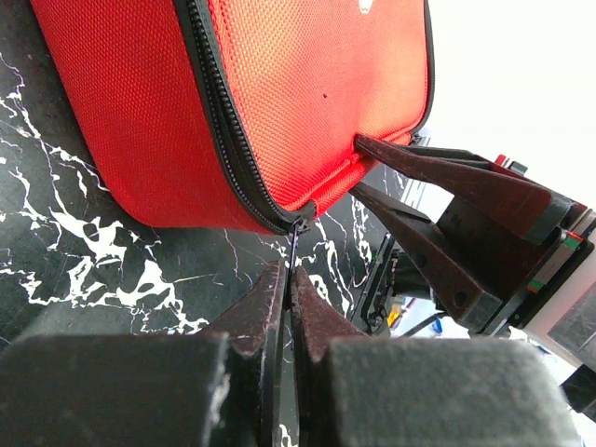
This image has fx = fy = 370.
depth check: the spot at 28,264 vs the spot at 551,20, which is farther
The spot at 551,20
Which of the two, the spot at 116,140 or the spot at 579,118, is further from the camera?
The spot at 579,118
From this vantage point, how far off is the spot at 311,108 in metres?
0.177 m
